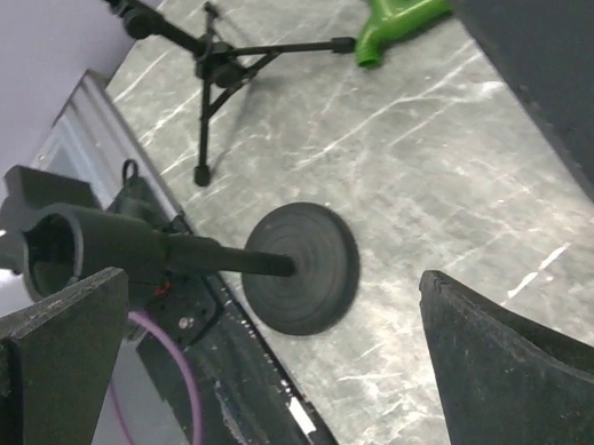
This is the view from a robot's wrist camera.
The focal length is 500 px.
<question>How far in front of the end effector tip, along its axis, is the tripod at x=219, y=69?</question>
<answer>Something like 0.291m.</answer>
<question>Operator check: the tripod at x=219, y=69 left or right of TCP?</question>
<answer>For the tripod at x=219, y=69, it's left.</answer>
